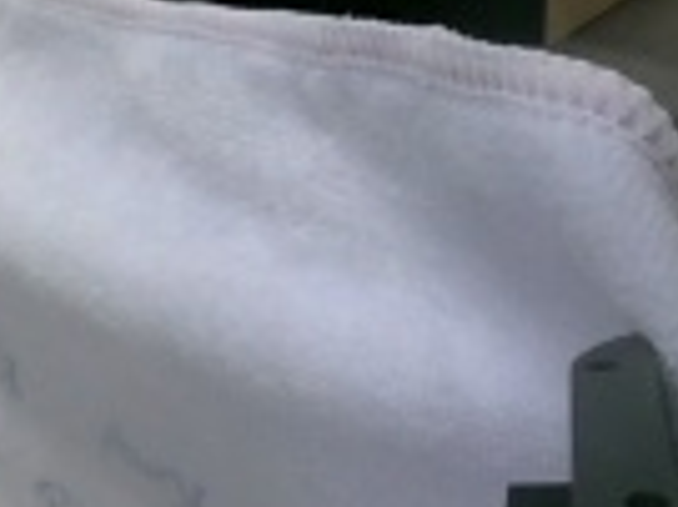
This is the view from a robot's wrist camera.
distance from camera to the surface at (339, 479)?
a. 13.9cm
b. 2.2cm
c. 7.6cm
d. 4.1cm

a

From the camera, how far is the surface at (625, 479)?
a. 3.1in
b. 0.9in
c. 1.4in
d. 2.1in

a

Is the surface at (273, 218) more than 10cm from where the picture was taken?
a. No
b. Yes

b

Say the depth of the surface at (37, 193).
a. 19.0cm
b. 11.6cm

a

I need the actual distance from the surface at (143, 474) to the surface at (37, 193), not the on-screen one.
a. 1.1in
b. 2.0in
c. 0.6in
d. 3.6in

b

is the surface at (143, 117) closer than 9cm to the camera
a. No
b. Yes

a

